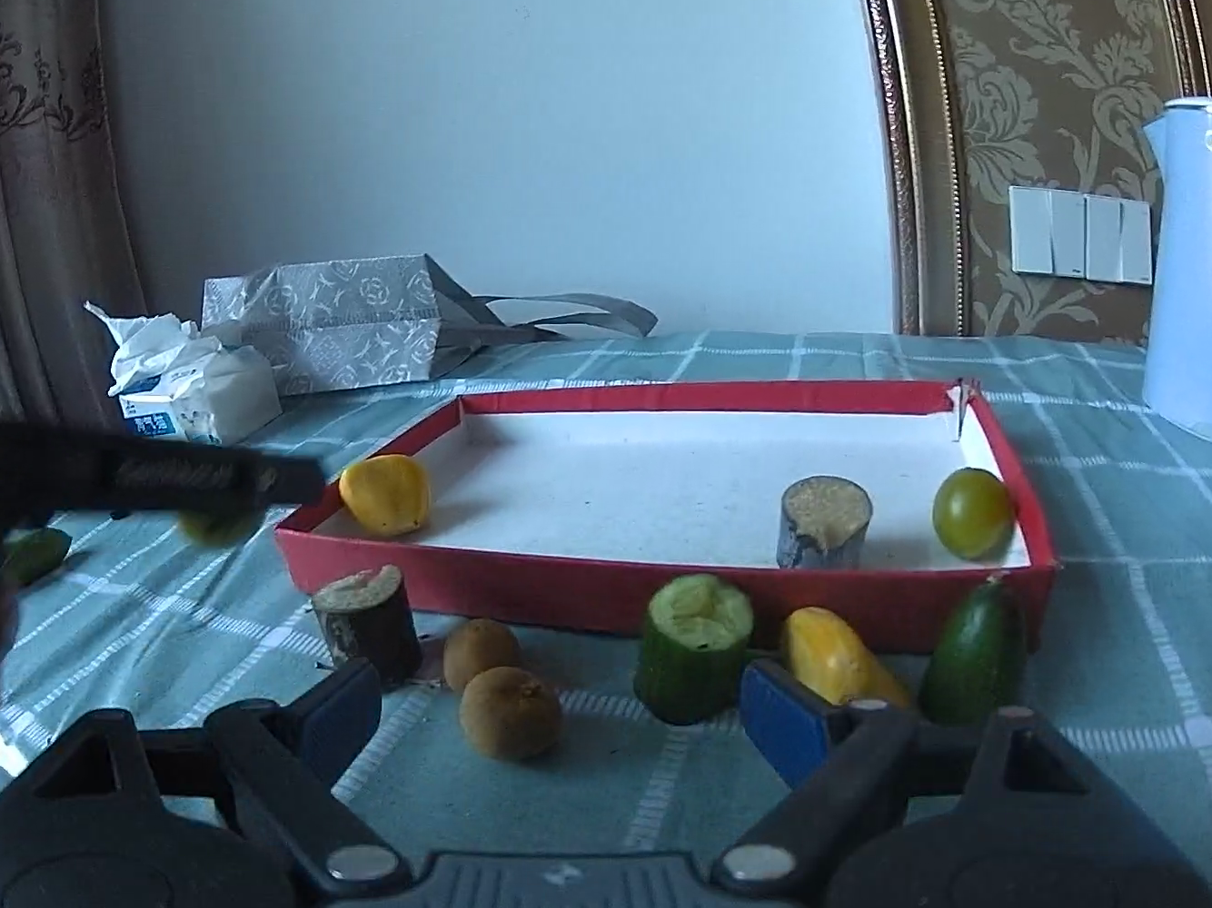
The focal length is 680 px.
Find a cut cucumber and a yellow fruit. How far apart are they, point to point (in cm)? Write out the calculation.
Cut cucumber: pixel (692, 649), depth ≈ 18.6 cm
Yellow fruit: pixel (831, 663), depth ≈ 16.8 cm
Offset in the image plane ≈ 3.6 cm
Depth offset = 18.6 - 16.8 = 1.8 cm
Total distance = sqrt(offset in the image plane^2 + depth offset^2) = sqrt(3.6^2 + 1.8^2) = 4.0 cm
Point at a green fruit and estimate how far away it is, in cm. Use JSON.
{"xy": [974, 654], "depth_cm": 16.3}
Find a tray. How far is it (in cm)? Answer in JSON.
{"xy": [586, 586], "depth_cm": 23.3}
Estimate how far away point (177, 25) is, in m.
0.831
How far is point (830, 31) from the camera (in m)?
0.559
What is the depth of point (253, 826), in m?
0.067
